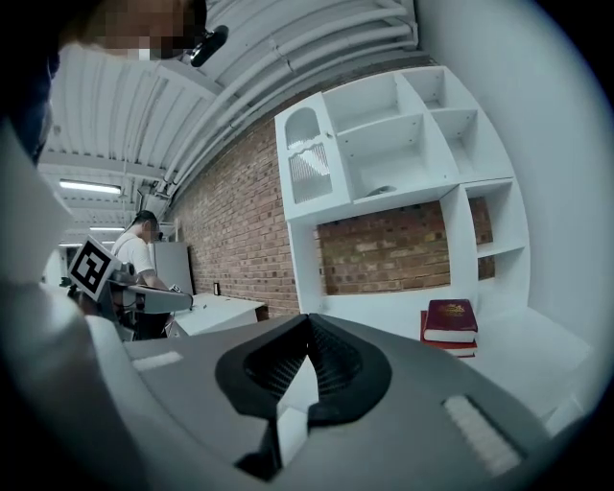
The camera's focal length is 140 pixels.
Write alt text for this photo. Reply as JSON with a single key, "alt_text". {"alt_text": "Fisheye view over a gripper of a white desk with shelves and a small stack of books, in a room with a brick wall"}
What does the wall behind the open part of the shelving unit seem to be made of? It seems to be made of brick.
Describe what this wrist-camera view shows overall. A fisheye view looks past a dark gripper toward a white shelving unit and desk, with books resting on the desk. Behind them is an indoor workspace with a brick wall, a pale ceiling with pipes, and a person in a white top on the left. Part of another person's head is visible at the top left.
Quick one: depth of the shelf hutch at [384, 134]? ~20.1in
